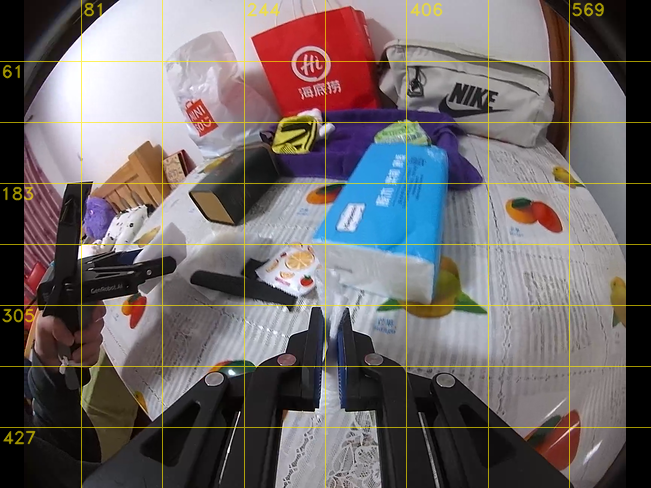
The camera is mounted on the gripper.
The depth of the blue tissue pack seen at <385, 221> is 6.0 inches.
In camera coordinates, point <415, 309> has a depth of 6.5 inches.
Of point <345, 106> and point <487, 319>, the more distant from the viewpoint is point <345, 106>.
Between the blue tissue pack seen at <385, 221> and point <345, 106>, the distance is 15.8 inches.
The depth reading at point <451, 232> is 8.0 inches.
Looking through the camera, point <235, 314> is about 7.9 inches away.
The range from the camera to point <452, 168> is 8.9 inches.
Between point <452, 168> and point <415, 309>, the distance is 6.8 inches.
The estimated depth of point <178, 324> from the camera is 8.2 inches.
